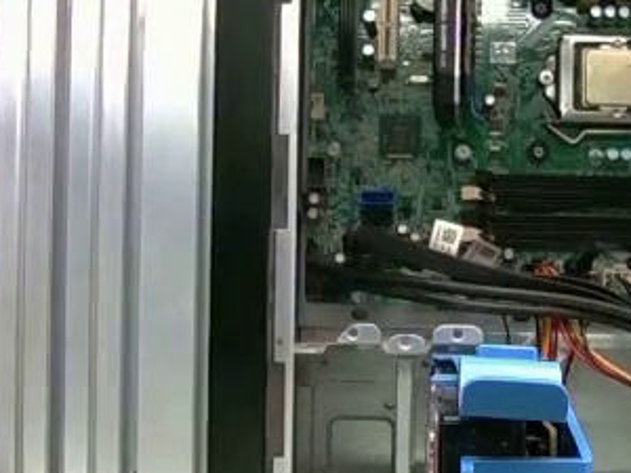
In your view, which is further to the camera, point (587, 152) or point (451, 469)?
point (587, 152)

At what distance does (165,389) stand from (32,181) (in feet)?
0.437

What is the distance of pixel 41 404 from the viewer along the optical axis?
46.5 centimetres

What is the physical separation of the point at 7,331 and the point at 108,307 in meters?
0.056

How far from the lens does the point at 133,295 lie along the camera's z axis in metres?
0.466

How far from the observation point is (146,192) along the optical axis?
1.539ft

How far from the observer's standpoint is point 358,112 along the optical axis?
437 mm

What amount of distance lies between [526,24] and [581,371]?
0.183m

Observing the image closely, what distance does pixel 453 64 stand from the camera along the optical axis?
0.364 metres

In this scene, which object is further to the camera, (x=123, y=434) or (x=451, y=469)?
(x=123, y=434)

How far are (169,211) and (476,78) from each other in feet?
0.581

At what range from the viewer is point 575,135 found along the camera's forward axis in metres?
0.420

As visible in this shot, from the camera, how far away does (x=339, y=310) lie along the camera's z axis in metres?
0.434

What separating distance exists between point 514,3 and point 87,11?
0.229 metres

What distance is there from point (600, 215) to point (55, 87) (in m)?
0.298

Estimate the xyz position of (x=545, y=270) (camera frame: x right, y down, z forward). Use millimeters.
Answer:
(116, 16, 409)

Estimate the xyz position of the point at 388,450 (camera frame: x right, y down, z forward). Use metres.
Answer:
(0.038, 0.113, 0.430)

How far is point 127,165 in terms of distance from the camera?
473 millimetres

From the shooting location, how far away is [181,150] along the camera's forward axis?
18.47 inches

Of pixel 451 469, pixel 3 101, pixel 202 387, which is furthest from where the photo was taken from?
pixel 3 101

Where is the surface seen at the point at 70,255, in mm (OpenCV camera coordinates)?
(-130, 11, 471)

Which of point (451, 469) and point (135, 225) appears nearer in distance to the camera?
point (451, 469)

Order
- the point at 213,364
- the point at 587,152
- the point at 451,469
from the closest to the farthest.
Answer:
the point at 451,469
the point at 213,364
the point at 587,152
